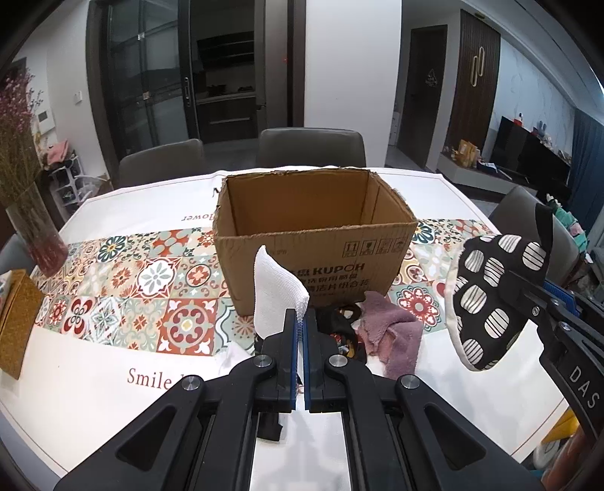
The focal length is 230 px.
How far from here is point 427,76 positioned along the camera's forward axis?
80.58 inches

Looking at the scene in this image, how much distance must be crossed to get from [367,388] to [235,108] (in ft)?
11.882

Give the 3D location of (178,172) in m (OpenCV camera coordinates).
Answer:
(-0.424, -0.297, 0.697)

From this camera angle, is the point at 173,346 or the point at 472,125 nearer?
the point at 173,346

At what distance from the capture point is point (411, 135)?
2.819 meters

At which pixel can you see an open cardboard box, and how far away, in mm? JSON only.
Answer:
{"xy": [313, 241], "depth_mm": 240}

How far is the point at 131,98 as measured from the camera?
3.454 ft

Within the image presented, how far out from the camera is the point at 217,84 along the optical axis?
2.709 metres

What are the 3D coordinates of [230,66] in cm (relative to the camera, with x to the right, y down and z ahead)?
(-104.6, -288.6, 252.6)

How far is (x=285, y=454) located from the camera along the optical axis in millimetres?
195

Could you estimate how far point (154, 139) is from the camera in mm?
1330

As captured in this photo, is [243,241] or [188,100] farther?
[188,100]

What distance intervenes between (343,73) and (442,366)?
1.510m

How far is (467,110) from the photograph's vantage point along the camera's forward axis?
5.667 ft

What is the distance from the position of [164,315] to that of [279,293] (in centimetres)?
28.6

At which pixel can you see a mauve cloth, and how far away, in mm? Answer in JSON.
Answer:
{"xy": [392, 332], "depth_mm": 273}

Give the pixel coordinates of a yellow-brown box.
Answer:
(17, 317)

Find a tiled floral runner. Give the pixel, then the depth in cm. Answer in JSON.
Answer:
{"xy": [124, 287], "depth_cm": 35.5}

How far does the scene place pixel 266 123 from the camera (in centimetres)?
150.5

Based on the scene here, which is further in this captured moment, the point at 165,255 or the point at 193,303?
the point at 165,255

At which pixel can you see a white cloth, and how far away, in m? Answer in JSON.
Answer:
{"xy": [273, 292], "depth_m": 0.147}

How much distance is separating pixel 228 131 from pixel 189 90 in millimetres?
2066
